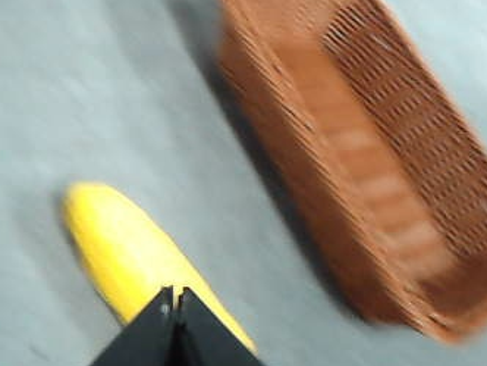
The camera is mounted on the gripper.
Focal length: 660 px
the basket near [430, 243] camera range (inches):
20
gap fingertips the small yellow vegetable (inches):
8
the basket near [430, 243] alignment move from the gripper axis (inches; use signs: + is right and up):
(8, -6)
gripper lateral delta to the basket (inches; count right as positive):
8
